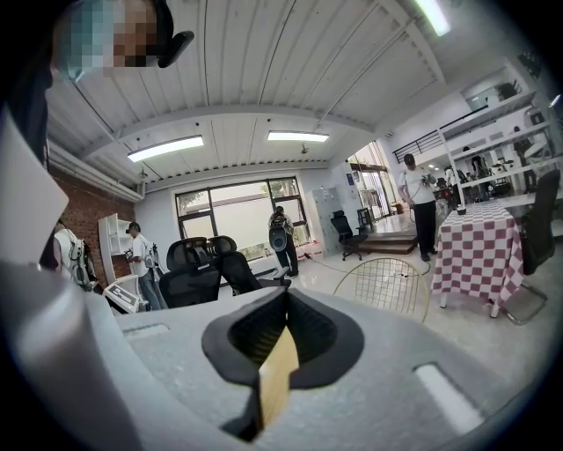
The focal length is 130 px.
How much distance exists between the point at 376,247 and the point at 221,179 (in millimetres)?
4365

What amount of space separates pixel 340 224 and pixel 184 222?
401.8 centimetres

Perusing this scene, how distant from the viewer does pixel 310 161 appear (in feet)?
13.61

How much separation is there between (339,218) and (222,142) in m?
3.16

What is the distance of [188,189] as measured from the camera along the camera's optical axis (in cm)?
305.5

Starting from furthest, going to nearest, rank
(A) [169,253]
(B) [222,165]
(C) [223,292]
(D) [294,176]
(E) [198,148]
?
(D) [294,176], (B) [222,165], (C) [223,292], (E) [198,148], (A) [169,253]

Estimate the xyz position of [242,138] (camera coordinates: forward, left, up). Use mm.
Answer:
(2357, 818, 1691)

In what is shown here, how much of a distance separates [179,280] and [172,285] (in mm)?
50

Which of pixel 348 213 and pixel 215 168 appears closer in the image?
pixel 215 168

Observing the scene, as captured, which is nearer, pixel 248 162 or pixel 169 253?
pixel 169 253

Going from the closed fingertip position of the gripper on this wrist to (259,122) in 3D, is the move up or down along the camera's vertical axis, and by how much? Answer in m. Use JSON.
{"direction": "up", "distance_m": 1.851}

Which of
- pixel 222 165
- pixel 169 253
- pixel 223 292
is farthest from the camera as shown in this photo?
pixel 222 165

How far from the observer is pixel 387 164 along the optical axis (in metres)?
4.06

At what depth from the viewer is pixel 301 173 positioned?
13.549 ft

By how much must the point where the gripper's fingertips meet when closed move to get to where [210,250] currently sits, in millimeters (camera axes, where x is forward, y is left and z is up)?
(866, 569, -169)

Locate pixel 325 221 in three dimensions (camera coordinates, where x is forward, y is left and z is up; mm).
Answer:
(3625, -1204, 35)

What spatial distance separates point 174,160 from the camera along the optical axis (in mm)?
2237

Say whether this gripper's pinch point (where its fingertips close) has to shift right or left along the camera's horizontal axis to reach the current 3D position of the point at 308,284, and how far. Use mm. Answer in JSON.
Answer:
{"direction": "right", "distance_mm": 477}

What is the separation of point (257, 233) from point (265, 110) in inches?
112.77

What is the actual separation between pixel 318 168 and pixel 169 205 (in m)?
4.64

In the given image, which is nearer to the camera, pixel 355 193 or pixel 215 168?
pixel 215 168

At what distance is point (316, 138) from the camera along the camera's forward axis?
7.566ft

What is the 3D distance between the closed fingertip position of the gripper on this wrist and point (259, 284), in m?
1.12

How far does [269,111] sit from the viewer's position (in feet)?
5.53

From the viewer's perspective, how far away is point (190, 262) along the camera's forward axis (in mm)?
698

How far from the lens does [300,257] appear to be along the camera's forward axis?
11.823 feet

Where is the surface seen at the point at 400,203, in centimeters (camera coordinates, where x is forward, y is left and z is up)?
(416.1, -458.6, 76.9)
